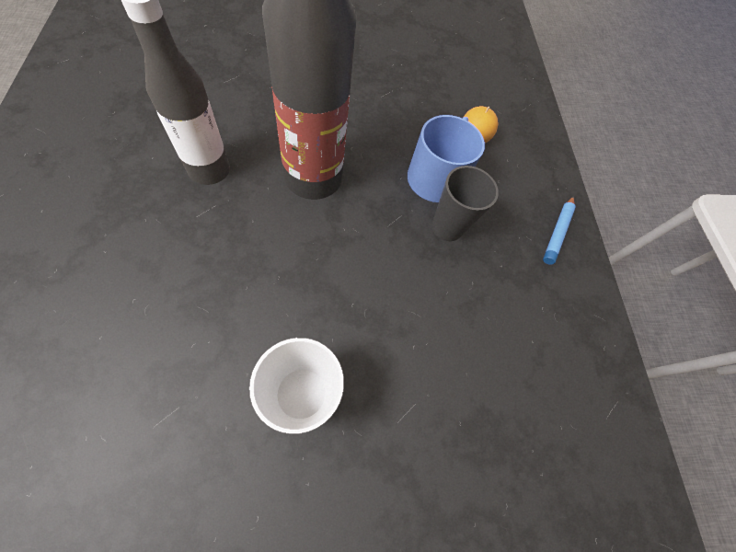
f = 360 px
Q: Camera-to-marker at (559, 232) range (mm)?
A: 542 mm
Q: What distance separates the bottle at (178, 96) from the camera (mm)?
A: 389 mm
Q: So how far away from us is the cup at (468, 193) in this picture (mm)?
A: 501 mm
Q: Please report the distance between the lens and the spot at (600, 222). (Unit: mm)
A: 1465 mm
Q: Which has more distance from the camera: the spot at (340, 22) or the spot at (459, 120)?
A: The spot at (459, 120)
